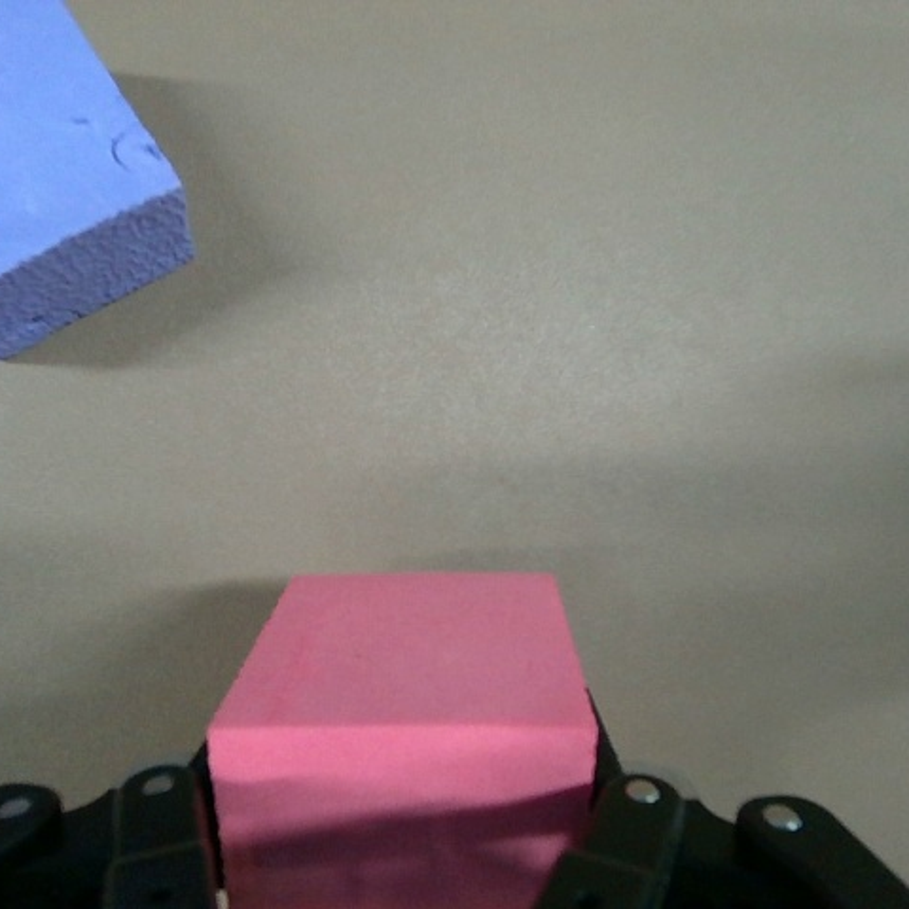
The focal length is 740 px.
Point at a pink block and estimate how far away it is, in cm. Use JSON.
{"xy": [402, 739], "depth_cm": 11.2}
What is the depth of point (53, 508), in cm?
20.5
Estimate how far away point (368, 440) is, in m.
0.232
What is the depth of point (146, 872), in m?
0.087
